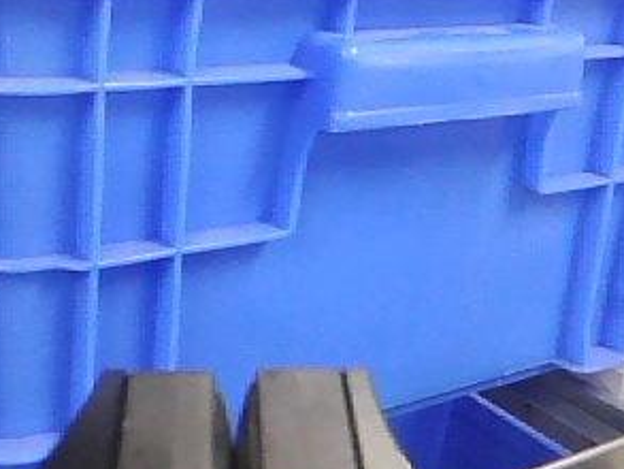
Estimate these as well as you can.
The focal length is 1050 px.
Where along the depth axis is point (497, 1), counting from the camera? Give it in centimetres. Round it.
34 centimetres.
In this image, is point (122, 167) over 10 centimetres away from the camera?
Yes.
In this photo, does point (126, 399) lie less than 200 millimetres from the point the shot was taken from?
Yes.
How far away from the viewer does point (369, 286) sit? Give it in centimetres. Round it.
36 centimetres.
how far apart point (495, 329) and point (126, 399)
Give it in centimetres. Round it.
32 centimetres.
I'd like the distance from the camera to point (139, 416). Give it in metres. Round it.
0.10 metres.
